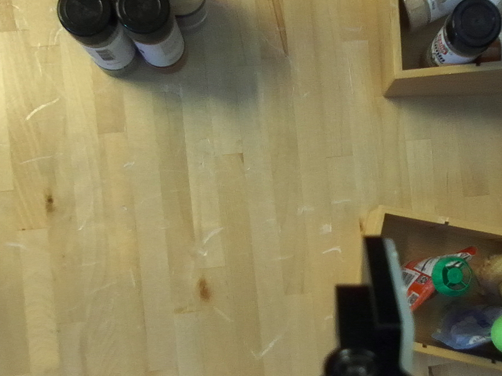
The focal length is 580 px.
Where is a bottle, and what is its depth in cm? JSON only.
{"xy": [84, 14], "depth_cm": 47.9}
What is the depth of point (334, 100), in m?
0.605
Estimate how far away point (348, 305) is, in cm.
14.5
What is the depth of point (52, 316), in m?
0.577
